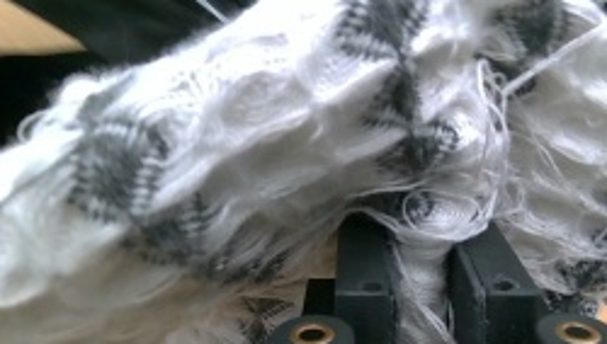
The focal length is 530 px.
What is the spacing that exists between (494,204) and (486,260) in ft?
0.053

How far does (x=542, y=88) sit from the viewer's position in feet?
0.310

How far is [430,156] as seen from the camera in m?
0.090

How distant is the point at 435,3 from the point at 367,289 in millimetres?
48

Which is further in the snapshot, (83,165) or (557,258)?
(557,258)

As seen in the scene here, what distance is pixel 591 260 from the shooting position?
0.332 ft

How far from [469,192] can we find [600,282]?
39 millimetres

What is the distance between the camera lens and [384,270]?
80 millimetres

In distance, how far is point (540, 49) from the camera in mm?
93

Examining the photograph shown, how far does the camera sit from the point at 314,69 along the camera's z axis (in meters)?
0.083

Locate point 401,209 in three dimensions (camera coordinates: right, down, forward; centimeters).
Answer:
(1.8, 0.7, 9.4)

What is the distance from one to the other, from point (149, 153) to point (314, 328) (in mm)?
36

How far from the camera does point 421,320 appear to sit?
88mm

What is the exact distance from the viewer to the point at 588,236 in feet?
0.328

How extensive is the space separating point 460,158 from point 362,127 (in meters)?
0.019

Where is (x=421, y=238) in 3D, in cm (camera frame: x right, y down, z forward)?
(2.1, 1.2, 9.1)

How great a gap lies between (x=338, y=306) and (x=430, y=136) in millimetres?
34

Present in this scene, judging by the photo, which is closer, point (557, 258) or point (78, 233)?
point (78, 233)

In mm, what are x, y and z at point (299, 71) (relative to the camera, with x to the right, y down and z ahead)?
(0, -15, 82)

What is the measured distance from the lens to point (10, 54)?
1.066 feet
